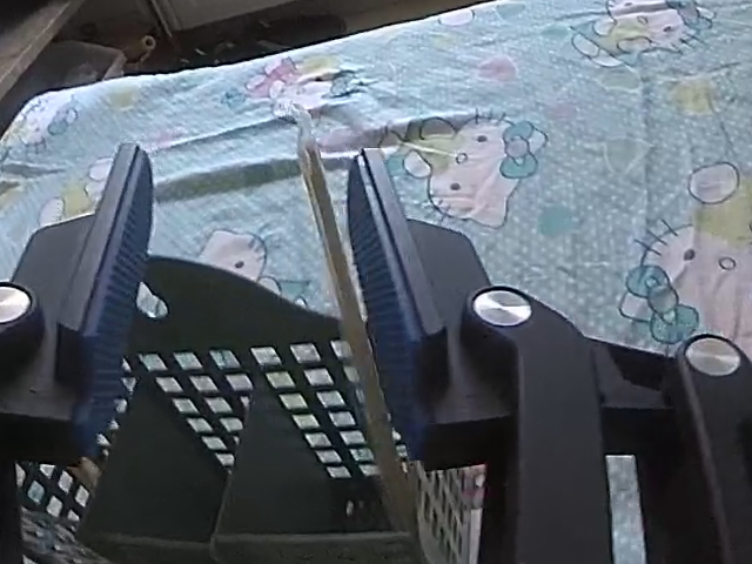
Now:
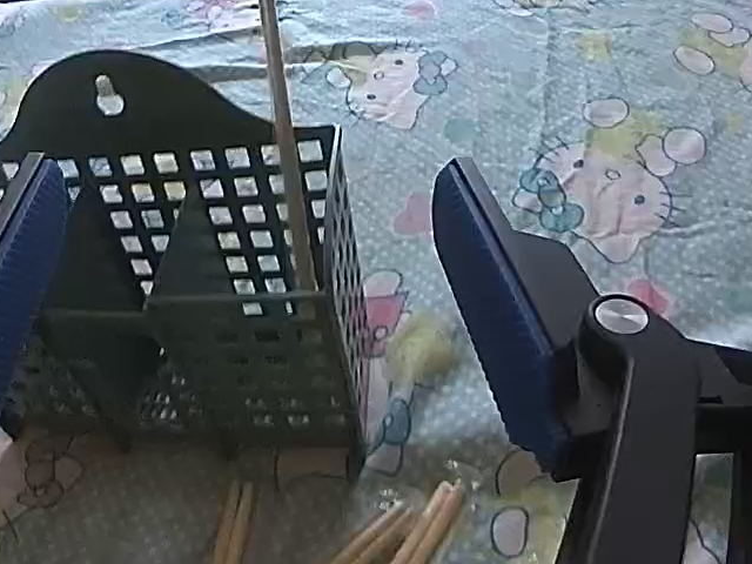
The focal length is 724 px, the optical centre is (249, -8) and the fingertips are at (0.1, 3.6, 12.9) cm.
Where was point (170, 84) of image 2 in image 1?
[216, 289]
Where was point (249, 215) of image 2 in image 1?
[326, 400]
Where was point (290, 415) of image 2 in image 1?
out of view
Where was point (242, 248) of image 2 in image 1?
[322, 427]
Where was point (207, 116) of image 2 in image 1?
[263, 316]
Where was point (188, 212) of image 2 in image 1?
[258, 399]
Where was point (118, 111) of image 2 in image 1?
[162, 314]
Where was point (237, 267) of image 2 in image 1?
[320, 442]
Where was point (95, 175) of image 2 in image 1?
[149, 369]
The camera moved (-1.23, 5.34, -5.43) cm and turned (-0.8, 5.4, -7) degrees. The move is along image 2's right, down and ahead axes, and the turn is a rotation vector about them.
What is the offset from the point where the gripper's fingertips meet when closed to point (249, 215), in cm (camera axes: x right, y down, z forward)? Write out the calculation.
Same point in image 1: (326, 400)
Lens distortion: too large to triangulate
Depth by eye ≈ 29.4 cm
Right of the camera ≈ 0.0 cm
Down from the camera ≈ 9.4 cm
Offset = (right, down, depth) − fingertips = (0.0, 9.4, 29.4) − (0.1, 3.6, 12.9) = (-0.1, 5.8, 16.5) cm
If I closed now, would that point be between the fingertips? no
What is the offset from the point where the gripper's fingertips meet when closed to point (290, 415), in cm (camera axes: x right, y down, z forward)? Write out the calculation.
Same point in image 1: out of view, so can't triangulate
Depth by eye ≈ 24.4 cm
Right of the camera ≈ 1.6 cm
Down from the camera ≈ 16.3 cm
Offset = (right, down, depth) − fingertips = (1.6, 16.3, 24.4) − (0.1, 3.6, 12.9) = (1.5, 12.7, 11.5) cm
If I closed now, would that point be between the fingertips? no
